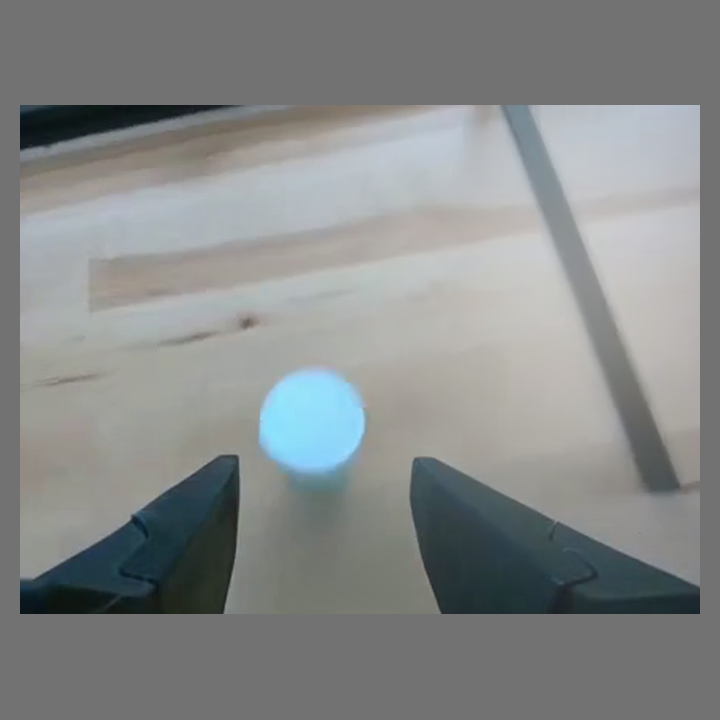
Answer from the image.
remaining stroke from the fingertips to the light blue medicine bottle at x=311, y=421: 0.033 metres
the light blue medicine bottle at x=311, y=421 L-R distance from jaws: 0.004 metres to the left
